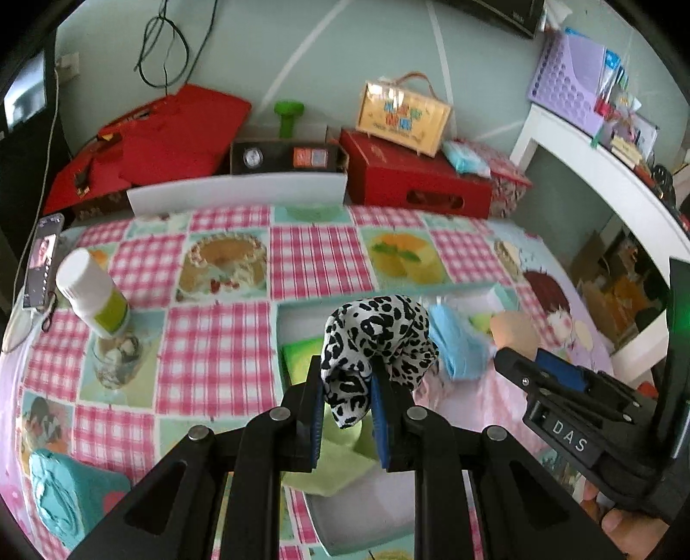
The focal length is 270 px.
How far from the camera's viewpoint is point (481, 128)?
61.2cm

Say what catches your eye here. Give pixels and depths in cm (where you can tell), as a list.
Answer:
- teal-rimmed white tray [388,293]
- black box [285,157]: 37.5 cm
- teal pouch [61,491]
- white board [237,194]: 38.8 cm
- phone [43,261]
- black-and-white leopard-print scrunchie [380,336]: 11.2 cm

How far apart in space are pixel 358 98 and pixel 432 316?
0.600 meters

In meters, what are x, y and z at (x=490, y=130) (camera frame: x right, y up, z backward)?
(0.462, 0.523, -0.618)

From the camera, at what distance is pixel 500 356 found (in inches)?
6.12

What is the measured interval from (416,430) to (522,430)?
0.239 m

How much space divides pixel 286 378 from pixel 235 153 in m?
0.340

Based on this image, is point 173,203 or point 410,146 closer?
point 173,203

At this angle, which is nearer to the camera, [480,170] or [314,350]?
[314,350]

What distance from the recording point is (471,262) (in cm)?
37.8

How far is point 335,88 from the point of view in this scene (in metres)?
0.506

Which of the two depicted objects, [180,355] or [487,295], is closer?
[180,355]

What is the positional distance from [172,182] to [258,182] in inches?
6.13

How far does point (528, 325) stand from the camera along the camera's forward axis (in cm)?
16.9

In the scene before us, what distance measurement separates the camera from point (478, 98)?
531 mm

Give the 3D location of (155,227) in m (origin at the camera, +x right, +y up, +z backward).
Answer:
(-0.283, 0.104, -0.314)

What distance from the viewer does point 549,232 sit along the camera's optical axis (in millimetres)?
988

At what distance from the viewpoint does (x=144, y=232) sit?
1.001ft
